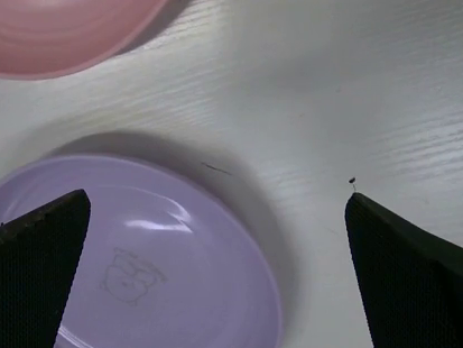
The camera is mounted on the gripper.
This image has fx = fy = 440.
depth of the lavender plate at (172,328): 12 in
